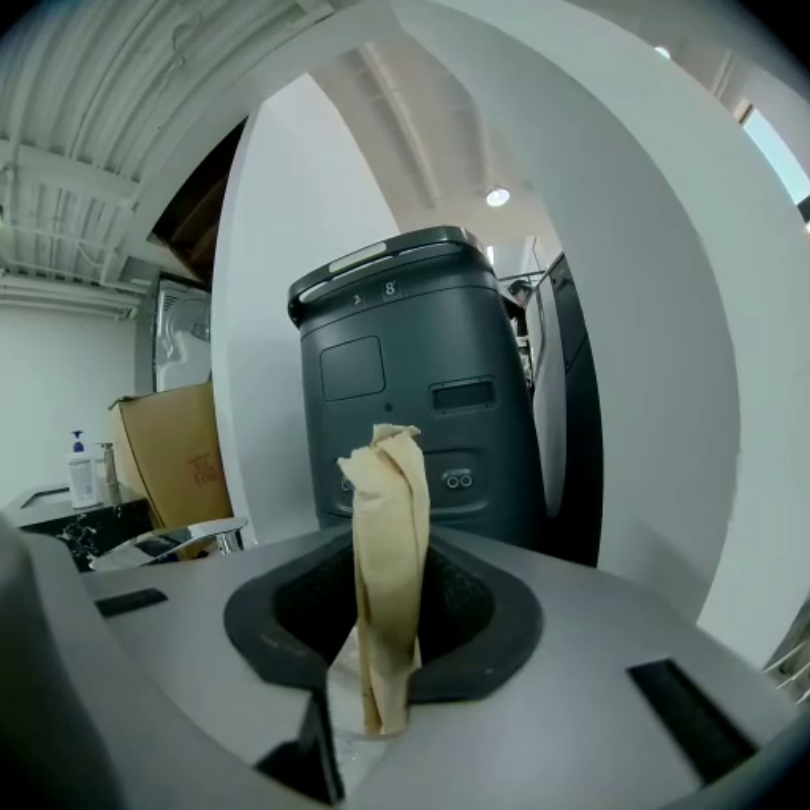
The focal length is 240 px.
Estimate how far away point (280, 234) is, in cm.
77.5
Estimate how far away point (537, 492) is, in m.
0.441
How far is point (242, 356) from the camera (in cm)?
61.5
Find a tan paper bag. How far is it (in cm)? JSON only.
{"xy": [391, 554], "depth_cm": 8.3}
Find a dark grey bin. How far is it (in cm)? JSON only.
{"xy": [413, 397], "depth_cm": 46.3}
